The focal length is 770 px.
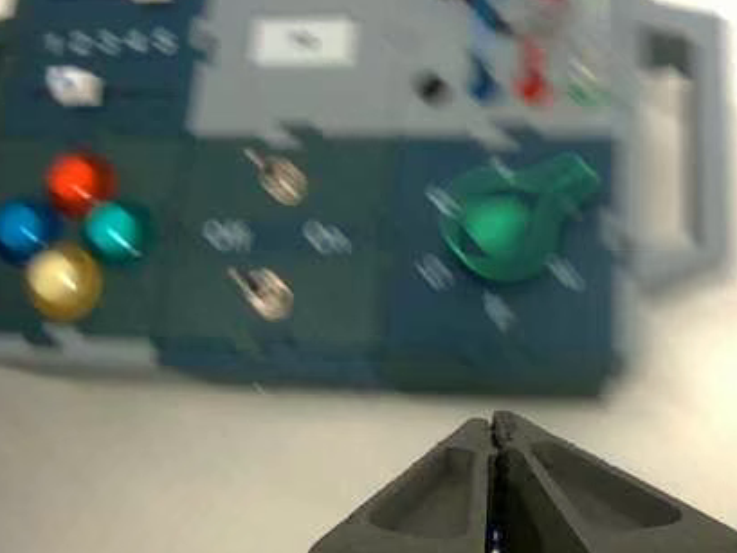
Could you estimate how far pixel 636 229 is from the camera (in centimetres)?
32.1

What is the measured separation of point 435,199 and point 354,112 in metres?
0.058

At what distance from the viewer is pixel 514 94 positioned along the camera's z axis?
0.345m

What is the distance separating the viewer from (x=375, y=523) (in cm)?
8.8

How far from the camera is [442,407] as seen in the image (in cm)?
39.8

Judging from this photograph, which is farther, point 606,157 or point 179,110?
point 179,110

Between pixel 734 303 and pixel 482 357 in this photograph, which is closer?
pixel 482 357

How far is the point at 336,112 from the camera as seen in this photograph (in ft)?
1.185

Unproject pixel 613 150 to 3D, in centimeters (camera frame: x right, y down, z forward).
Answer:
(10.8, -5.5, 33.0)

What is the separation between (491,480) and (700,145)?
0.267m

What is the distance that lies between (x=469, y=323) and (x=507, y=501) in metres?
0.205

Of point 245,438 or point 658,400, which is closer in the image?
point 658,400

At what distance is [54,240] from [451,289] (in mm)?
188

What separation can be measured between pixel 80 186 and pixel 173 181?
42 millimetres

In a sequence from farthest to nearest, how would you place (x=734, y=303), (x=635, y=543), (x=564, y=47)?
(x=734, y=303)
(x=564, y=47)
(x=635, y=543)

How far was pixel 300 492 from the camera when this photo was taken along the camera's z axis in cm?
40.3

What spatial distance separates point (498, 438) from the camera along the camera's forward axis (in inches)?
4.81

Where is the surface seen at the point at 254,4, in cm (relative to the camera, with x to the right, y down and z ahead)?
(-5.4, -13.3, 38.8)

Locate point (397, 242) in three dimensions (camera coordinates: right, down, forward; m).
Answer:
(0.014, -0.015, 0.340)

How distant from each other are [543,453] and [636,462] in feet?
0.932

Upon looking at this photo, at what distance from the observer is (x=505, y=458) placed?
0.117 meters

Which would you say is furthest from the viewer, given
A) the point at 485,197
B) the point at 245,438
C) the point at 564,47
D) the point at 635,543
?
the point at 245,438

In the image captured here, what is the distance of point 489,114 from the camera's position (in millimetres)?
345
